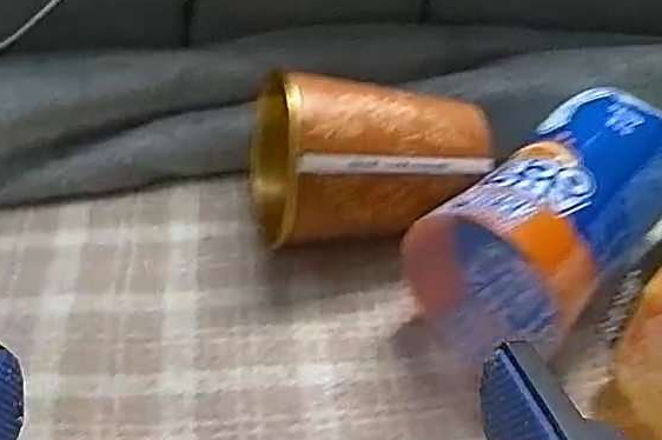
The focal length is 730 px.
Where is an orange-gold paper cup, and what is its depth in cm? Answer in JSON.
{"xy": [348, 159], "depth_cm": 25.6}
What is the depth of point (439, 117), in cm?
27.6
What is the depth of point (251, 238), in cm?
29.9
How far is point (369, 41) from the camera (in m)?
0.333
